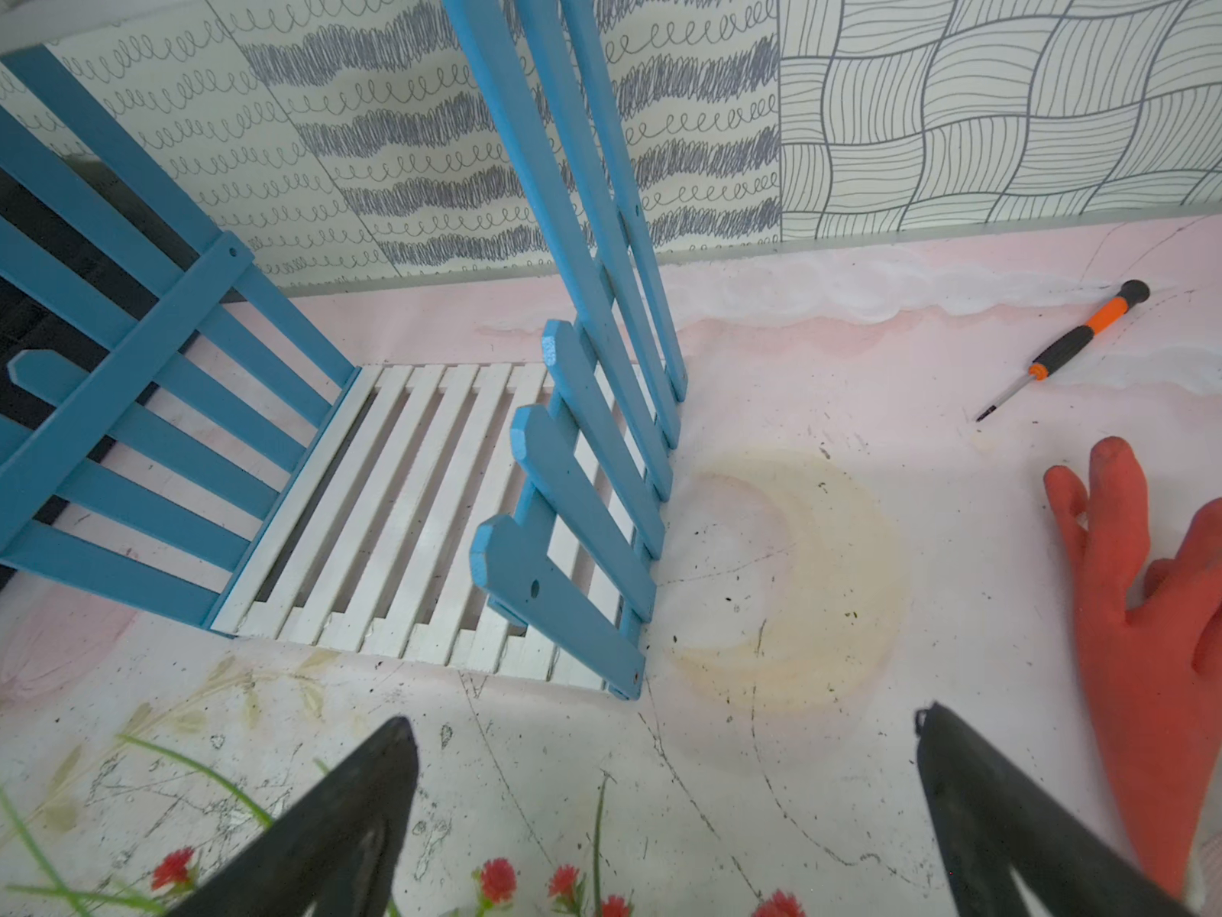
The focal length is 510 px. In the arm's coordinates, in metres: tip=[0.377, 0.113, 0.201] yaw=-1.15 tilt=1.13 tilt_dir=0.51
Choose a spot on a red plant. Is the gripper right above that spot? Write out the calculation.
Red plant: at (171, 873)
Where the gripper would land: (737, 823)
Gap right in the image ≈ -0.303 m
Gap up in the image ≈ -0.019 m
Image right, in the arm's axes = (cos(yaw), sin(yaw)) = (cos(-1.15), sin(-1.15)) = (0.408, -0.913)
Image up, in the arm's axes = (-sin(yaw), cos(yaw)) = (0.913, 0.408)
Move = gap right × image right + gap up × image up = -0.303 × (0.408, -0.913) + (-0.019) × (0.913, 0.408) = (-0.141, 0.269) m
New position = tip + move = (0.377, 0.113) + (-0.141, 0.269) = (0.236, 0.382) m
Length of the move = √((-0.141)² + 0.269²) = 0.304 m
Lined up (within 0.02 m)? 0.304 ≥ 0.02, so no
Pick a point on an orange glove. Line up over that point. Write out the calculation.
Orange glove: at (1168, 654)
Where the gripper would land: (737, 823)
Gap right in the image ≈ 0.185 m
Gap up in the image ≈ 0.050 m
Image right, in the arm's axes = (cos(yaw), sin(yaw)) = (cos(-1.15), sin(-1.15)) = (0.408, -0.913)
Image up, in the arm's axes = (-sin(yaw), cos(yaw)) = (0.913, 0.408)
Move = gap right × image right + gap up × image up = 0.185 × (0.408, -0.913) + 0.050 × (0.913, 0.408) = (0.121, -0.149) m
New position = tip + move = (0.377, 0.113) + (0.121, -0.149) = (0.498, -0.036) m
Length of the move = √(0.121² + (-0.149)²) = 0.192 m
Lined up before the move (within 0.02 m)? 0.192 ≥ 0.02, so no
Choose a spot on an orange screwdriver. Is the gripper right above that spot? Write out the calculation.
Orange screwdriver: at (1133, 294)
Where the gripper would land: (737, 823)
Gap right in the image ≈ 0.275 m
Gap up in the image ≈ 0.255 m
Image right, in the arm's axes = (cos(yaw), sin(yaw)) = (cos(-1.15), sin(-1.15)) = (0.408, -0.913)
Image up, in the arm's axes = (-sin(yaw), cos(yaw)) = (0.913, 0.408)
Move = gap right × image right + gap up × image up = 0.275 × (0.408, -0.913) + 0.255 × (0.913, 0.408) = (0.345, -0.147) m
New position = tip + move = (0.377, 0.113) + (0.345, -0.147) = (0.722, -0.034) m
Length of the move = √(0.345² + (-0.147)²) = 0.375 m
Lined up (within 0.02 m)? 0.375 ≥ 0.02, so no
